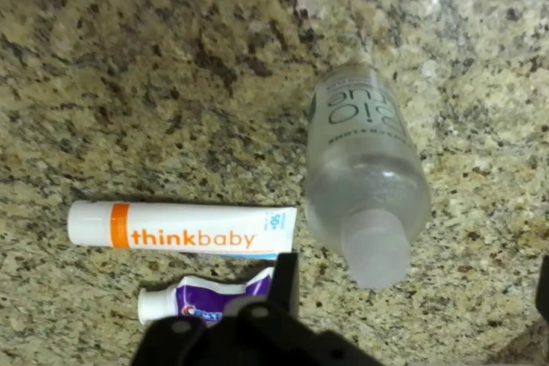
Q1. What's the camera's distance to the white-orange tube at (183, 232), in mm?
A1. 329 mm from the camera.

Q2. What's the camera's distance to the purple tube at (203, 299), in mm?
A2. 378 mm from the camera.

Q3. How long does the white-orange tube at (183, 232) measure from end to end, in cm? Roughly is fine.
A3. About 16 cm.

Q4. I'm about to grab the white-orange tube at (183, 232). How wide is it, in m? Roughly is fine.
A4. 0.04 m or so.

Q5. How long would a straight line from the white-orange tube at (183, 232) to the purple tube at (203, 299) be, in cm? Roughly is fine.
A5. Straight line: 8 cm.

